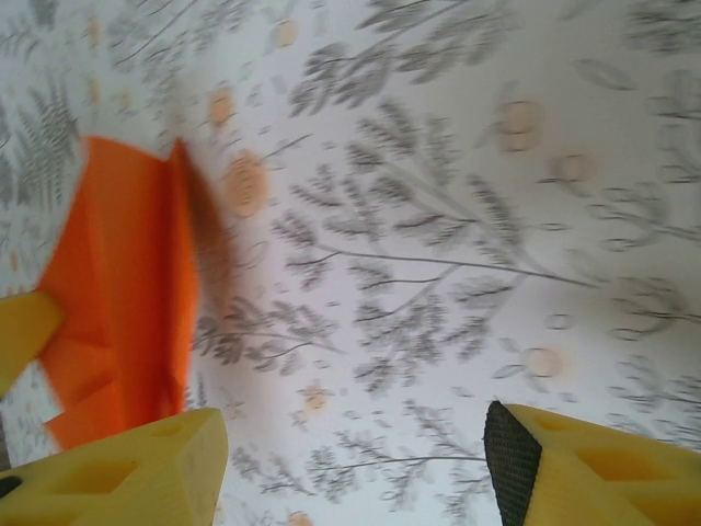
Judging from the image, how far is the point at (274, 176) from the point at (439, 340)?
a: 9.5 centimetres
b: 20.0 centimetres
a
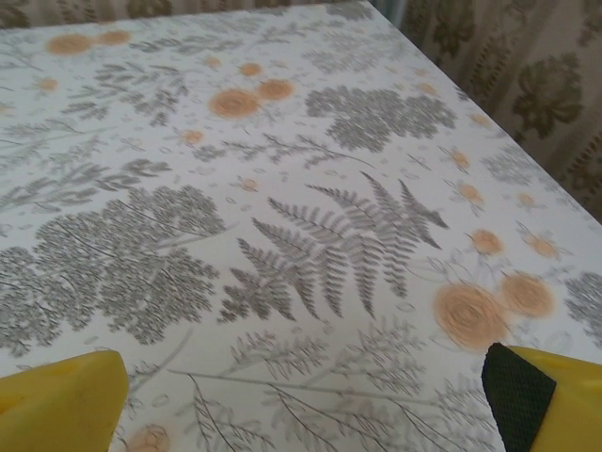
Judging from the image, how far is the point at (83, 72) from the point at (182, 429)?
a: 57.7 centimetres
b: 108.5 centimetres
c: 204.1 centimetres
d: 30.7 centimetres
d
